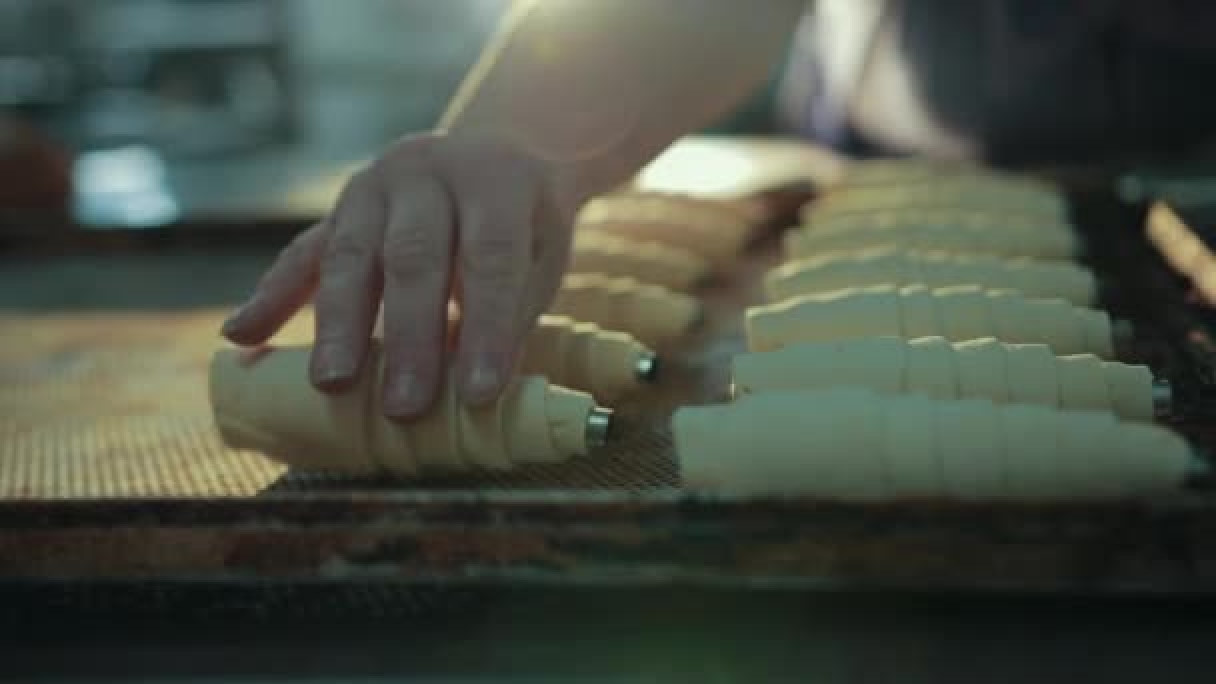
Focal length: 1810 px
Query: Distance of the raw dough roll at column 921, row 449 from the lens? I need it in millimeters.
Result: 510
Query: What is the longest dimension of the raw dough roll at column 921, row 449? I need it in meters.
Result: 0.145
